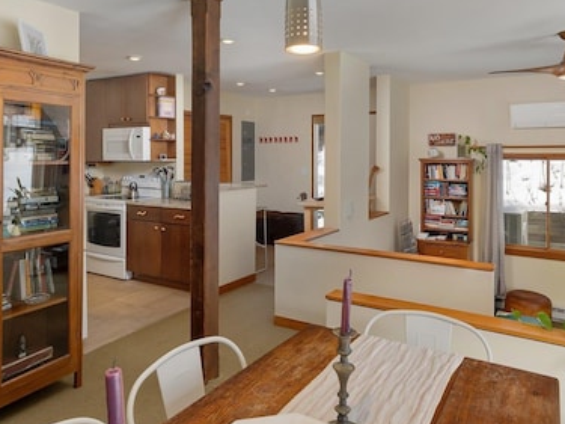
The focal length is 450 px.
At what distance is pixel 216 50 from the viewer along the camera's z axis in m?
2.71

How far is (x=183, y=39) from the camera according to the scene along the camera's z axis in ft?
12.2

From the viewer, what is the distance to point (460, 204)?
590 centimetres

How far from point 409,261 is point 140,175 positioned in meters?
3.66

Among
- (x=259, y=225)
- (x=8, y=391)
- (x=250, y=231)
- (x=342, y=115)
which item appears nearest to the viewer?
(x=8, y=391)

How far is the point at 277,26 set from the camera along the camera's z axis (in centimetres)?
338

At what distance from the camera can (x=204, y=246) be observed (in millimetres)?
2733

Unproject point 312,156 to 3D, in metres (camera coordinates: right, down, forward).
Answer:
(0.48, -0.89, 7.01)

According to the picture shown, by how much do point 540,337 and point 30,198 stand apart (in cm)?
278

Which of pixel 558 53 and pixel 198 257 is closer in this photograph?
pixel 198 257

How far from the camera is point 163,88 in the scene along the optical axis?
523 cm

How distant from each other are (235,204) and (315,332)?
3138 mm

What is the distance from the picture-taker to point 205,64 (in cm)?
265

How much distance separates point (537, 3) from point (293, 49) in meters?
2.45

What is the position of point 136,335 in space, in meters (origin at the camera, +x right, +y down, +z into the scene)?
(-1.18, 0.99, 3.69)

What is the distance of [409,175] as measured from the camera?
20.3 ft

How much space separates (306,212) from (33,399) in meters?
3.02

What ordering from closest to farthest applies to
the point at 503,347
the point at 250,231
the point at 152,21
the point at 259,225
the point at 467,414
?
the point at 467,414, the point at 503,347, the point at 152,21, the point at 250,231, the point at 259,225

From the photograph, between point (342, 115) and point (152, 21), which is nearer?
point (152, 21)

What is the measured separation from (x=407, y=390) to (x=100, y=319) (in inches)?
132

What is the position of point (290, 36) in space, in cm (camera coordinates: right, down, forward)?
(2, -49, 124)

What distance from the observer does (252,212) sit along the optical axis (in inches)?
204

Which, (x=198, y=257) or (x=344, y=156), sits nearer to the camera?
(x=198, y=257)
